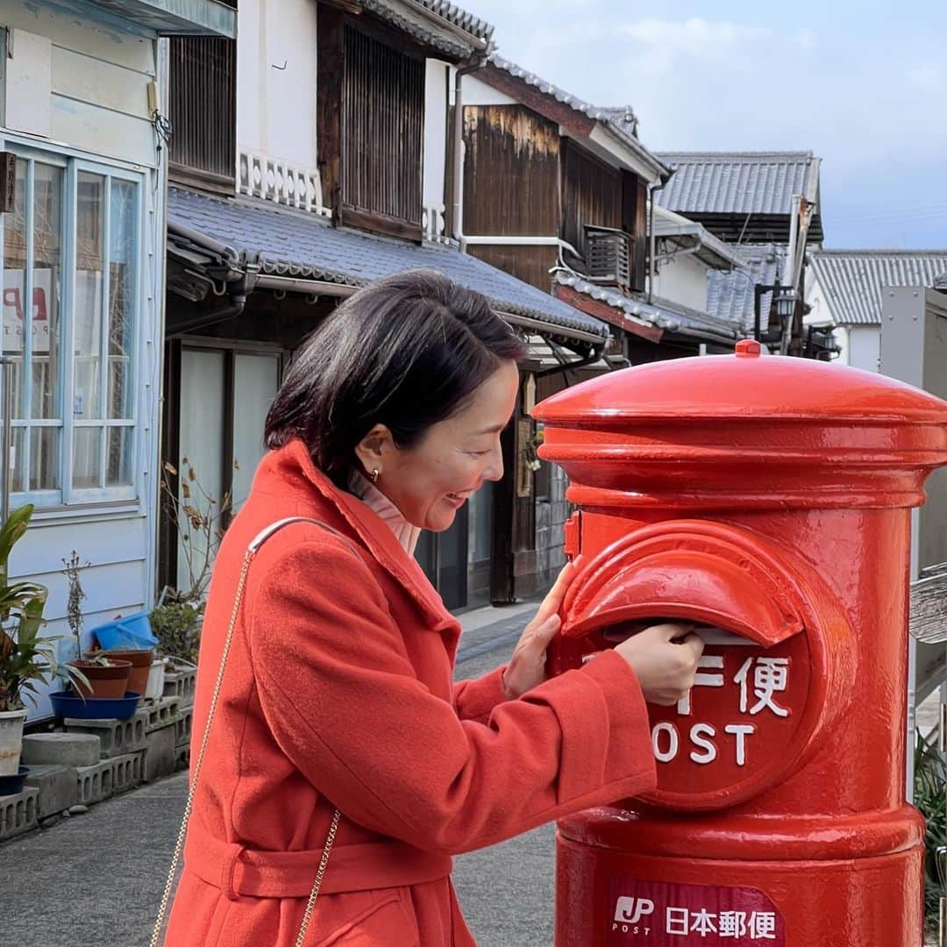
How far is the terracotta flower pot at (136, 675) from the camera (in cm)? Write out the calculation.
Edges: (103, 653), (154, 653)
Physical size ≈ 24.4 cm
Size in the image = 154 − 103 = 51 px
Focal length ≈ 1470 px
Distance = focal length × physical size ÷ size in the image = 1470 × 24.4 ÷ 51 = 703.3 cm
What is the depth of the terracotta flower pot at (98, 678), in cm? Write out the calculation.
Edges: (72, 667), (131, 667)
Physical size ≈ 27.4 cm
Size in the image = 131 − 72 = 59 px
Distance = focal length × physical size ÷ size in the image = 1470 × 27.4 ÷ 59 = 682.7 cm
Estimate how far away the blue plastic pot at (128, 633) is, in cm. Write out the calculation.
Edges: (91, 641), (151, 624)
Physical size ≈ 31.1 cm
Size in the image = √((151 − 91)² + (641 − 624)²) = 62 px
Distance = focal length × physical size ÷ size in the image = 1470 × 31.1 ÷ 62 = 737.4 cm
